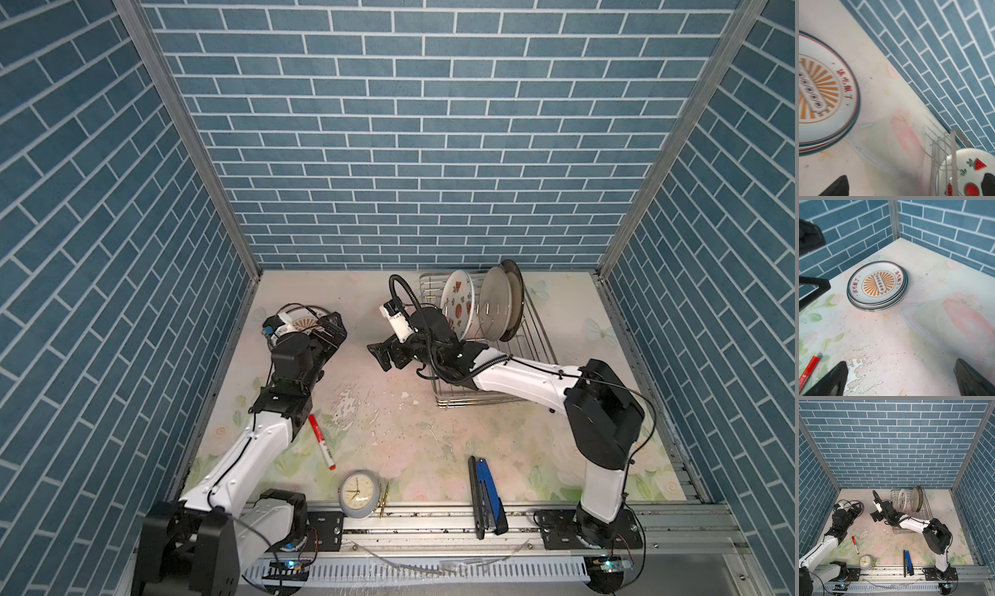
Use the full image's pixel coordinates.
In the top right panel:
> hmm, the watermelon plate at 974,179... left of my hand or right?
right
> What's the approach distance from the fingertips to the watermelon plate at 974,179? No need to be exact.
0.19 meters
